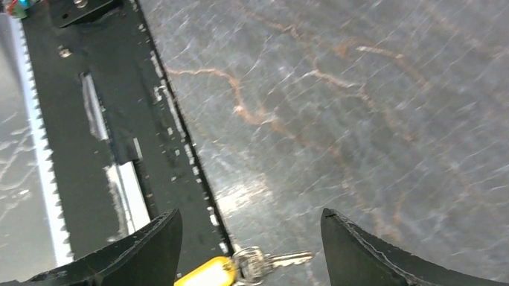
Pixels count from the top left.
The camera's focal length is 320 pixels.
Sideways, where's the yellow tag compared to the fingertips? Left by 1.1 in
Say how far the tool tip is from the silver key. Roughly 3.2 in
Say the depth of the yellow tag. Roughly 8.6 in
